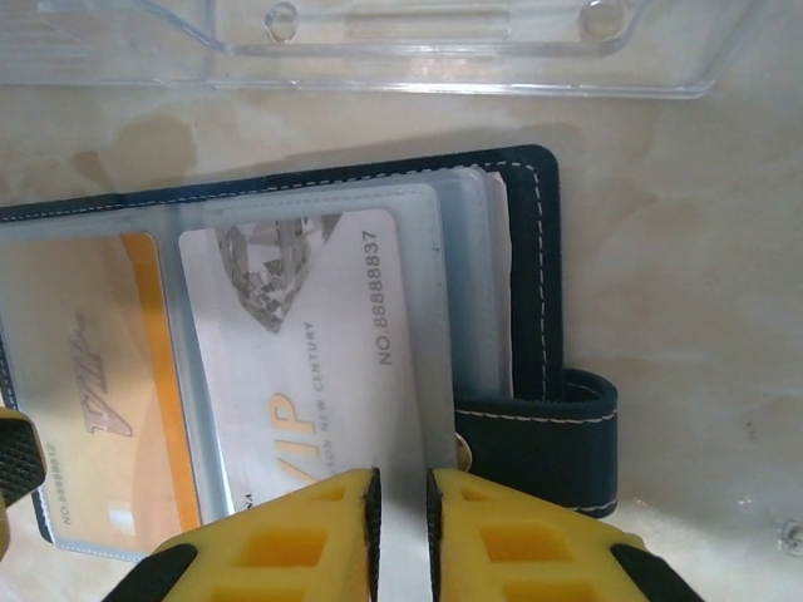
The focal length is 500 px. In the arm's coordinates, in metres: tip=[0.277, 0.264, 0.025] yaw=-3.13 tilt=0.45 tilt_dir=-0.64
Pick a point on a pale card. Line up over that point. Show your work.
Pale card: pixel (326, 326)
Spot straight below the gripper: (406, 490)
Offset right in the image ≈ -0.016 m
Offset up in the image ≈ 0.031 m
Image right, in the arm's axes = (cos(yaw), sin(yaw)) = (cos(-3.13), sin(-3.13)) = (-1.000, -0.012)
Image up, in the arm's axes = (-sin(yaw), cos(yaw)) = (0.012, -1.000)
Move = offset right × image right + offset up × image up = -0.016 × (-1.000, -0.012) + 0.031 × (0.012, -1.000) = (0.016, -0.031) m
New position = tip + move = (0.277, 0.264) + (0.016, -0.031) = (0.293, 0.233) m
Distance to move = √(0.016² + (-0.031)²) = 0.035 m
Lined up before moving (within 0.02 m)? 0.035 ≥ 0.02, so no
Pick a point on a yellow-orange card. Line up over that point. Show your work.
Yellow-orange card: pixel (107, 414)
Spot straight below the gripper: (406, 490)
Offset right in the image ≈ -0.083 m
Offset up in the image ≈ 0.002 m
Image right, in the arm's axes = (cos(yaw), sin(yaw)) = (cos(-3.13), sin(-3.13)) = (-1.000, -0.012)
Image up, in the arm's axes = (-sin(yaw), cos(yaw)) = (0.012, -1.000)
Move = offset right × image right + offset up × image up = -0.083 × (-1.000, -0.012) + 0.002 × (0.012, -1.000) = (0.083, -0.001) m
New position = tip + move = (0.277, 0.264) + (0.083, -0.001) = (0.360, 0.263) m
Distance to move = √(0.083² + (-0.001)²) = 0.083 m
Lined up before moving (within 0.02 m)? 0.083 ≥ 0.02, so no
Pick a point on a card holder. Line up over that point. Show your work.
Card holder: pixel (533, 264)
Spot straight below the gripper: (406, 490)
Offset right in the image ≈ 0.021 m
Offset up in the image ≈ 0.043 m
Image right, in the arm's axes = (cos(yaw), sin(yaw)) = (cos(-3.13), sin(-3.13)) = (-1.000, -0.012)
Image up, in the arm's axes = (-sin(yaw), cos(yaw)) = (0.012, -1.000)
Move = offset right × image right + offset up × image up = 0.021 × (-1.000, -0.012) + 0.043 × (0.012, -1.000) = (-0.020, -0.043) m
New position = tip + move = (0.277, 0.264) + (-0.020, -0.043) = (0.257, 0.221) m
Distance to move = √((-0.020)² + (-0.043)²) = 0.047 m
Lined up before moving (within 0.02 m)? 0.047 ≥ 0.02, so no
